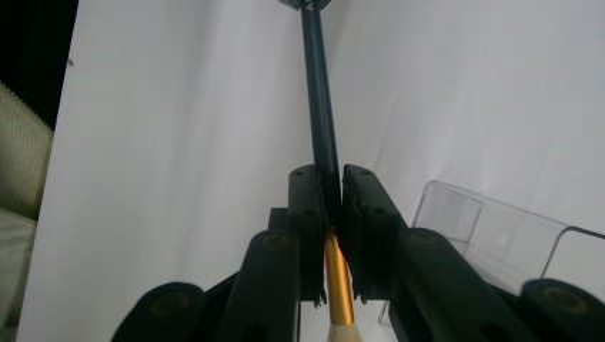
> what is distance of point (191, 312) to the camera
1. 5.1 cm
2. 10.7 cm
1
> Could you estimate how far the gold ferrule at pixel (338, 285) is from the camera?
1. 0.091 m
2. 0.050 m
1
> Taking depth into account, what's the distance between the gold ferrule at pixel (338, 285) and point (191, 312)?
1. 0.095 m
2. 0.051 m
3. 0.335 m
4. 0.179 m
2
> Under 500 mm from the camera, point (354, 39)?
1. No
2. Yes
2
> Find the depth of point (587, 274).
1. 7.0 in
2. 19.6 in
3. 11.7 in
3
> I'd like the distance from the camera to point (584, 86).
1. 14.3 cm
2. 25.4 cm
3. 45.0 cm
2
